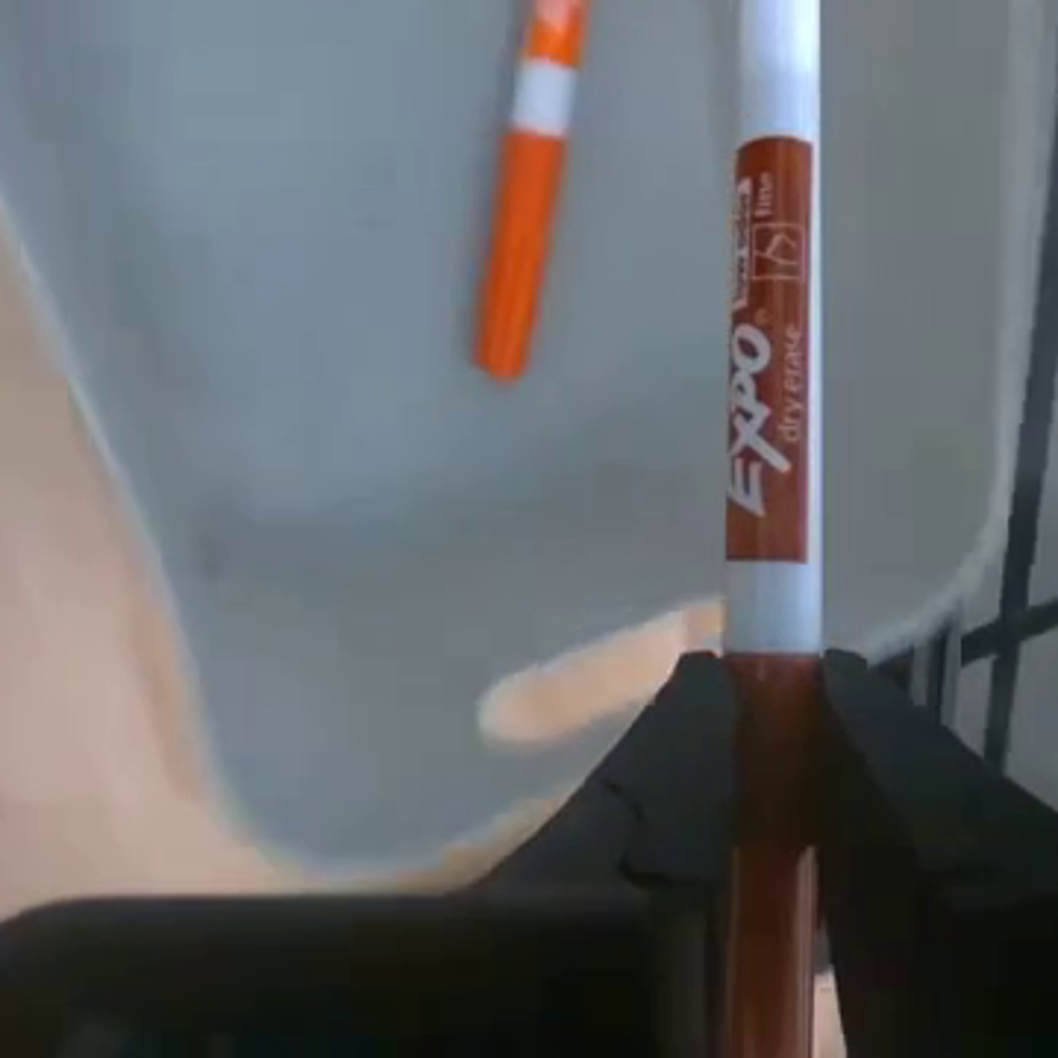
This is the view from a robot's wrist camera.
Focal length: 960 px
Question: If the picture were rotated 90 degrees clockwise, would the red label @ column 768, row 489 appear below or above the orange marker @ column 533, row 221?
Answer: Below.

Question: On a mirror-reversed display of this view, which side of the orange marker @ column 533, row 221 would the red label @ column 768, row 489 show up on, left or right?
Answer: Left.

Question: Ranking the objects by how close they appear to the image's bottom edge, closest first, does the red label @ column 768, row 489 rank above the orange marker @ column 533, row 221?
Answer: Yes.

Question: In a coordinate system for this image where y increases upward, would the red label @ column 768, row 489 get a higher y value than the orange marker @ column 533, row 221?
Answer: No.

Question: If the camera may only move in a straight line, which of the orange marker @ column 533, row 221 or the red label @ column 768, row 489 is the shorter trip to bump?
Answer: The red label.

